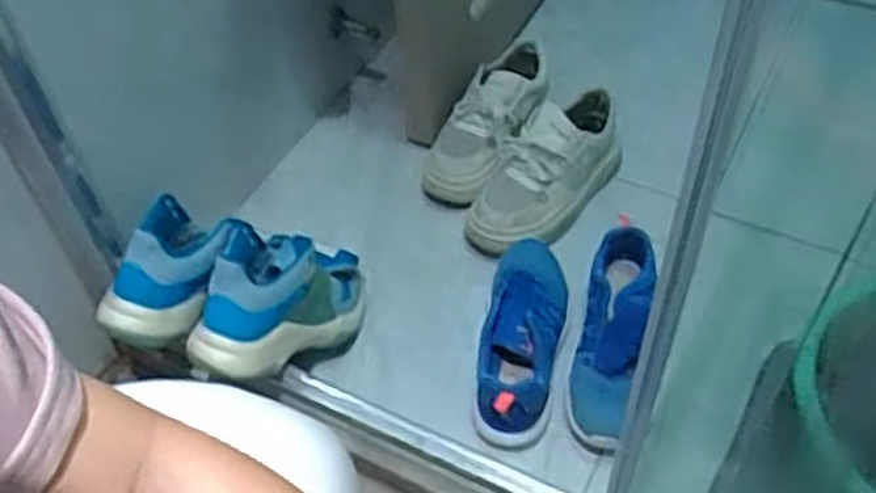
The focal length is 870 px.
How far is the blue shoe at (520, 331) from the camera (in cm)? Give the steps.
Opposite edges: (540, 240), (502, 448)
Physical span across the line of sight ≈ 24.6 cm
Apparent span = sqrt((540 - 502)^2 + (448 - 240)^2) = 211 px
Depth = focal length * physical span / apparent span = 870 * 24.6 / 211 = 101.4 cm
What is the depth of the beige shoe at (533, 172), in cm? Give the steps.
Opposite edges: (608, 92), (488, 254)
Physical span across the line of sight ≈ 26.7 cm
Apparent span = sqrt((608 - 488)^2 + (254 - 92)^2) = 202 px
Depth = focal length * physical span / apparent span = 870 * 26.7 / 202 = 115.0 cm
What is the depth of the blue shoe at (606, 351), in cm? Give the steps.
Opposite edges: (635, 226), (589, 448)
Physical span across the line of sight ≈ 26.0 cm
Apparent span = sqrt((635 - 589)^2 + (448 - 226)^2) = 227 px
Depth = focal length * physical span / apparent span = 870 * 26.0 / 227 = 99.6 cm
